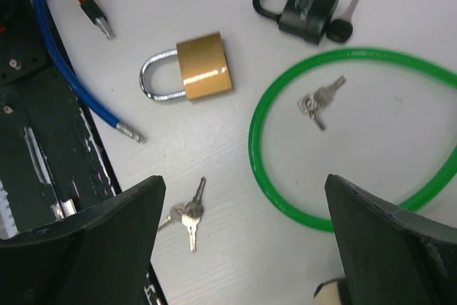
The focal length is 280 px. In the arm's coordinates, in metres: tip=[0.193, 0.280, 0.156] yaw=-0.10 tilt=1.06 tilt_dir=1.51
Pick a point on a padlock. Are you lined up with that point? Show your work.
Padlock: at (199, 52)
Spot straight below the gripper: (256, 189)
Error right in the picture: about -0.060 m
Error up in the picture: about 0.144 m
Picture right, in the arm's axes = (cos(yaw), sin(yaw)) = (cos(-0.10), sin(-0.10)) = (0.995, -0.100)
Picture up, in the arm's axes = (-sin(yaw), cos(yaw)) = (0.100, 0.995)
Move = error right * picture right + error up * picture up = -0.060 * (0.995, -0.100) + 0.144 * (0.100, 0.995) = (-0.045, 0.149) m
Goal = tip + move = (0.193, 0.280) + (-0.045, 0.149) = (0.148, 0.429) m
Length of the move = sqrt((-0.045)^2 + 0.149^2) = 0.156 m
Lined up (within 0.02 m)? 0.156 >= 0.02, so no
